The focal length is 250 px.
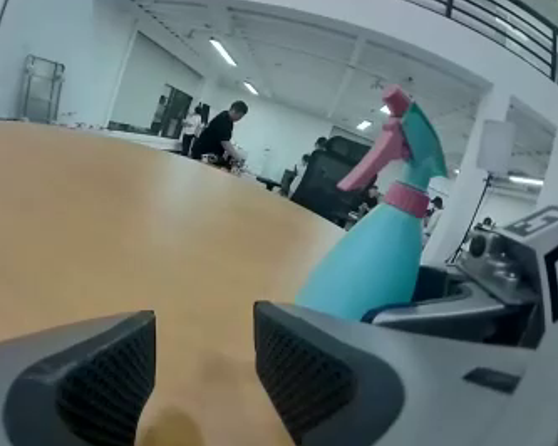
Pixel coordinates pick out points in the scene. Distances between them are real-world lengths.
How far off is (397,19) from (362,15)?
0.340m

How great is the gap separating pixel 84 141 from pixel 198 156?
8.264 ft

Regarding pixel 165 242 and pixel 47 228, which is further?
pixel 165 242

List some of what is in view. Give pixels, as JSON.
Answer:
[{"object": "bottle", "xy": [377, 250]}]

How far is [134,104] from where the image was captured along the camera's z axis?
4.267 metres

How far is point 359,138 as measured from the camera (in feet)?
21.112

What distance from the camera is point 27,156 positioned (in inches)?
9.46

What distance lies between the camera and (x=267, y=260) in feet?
1.064

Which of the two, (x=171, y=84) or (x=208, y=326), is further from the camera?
(x=171, y=84)

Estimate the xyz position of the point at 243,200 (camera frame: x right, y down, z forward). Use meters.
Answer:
(-0.078, -0.051, 0.570)

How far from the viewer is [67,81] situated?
240.9cm

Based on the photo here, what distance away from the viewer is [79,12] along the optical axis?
2.000 metres

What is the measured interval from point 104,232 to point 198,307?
120 mm

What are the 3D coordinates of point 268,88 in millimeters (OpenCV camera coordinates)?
(-109, -3083, 5389)

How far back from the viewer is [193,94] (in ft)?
18.535

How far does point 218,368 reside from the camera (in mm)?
155

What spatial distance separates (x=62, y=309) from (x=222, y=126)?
2917 mm

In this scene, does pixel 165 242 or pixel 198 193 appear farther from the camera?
pixel 198 193
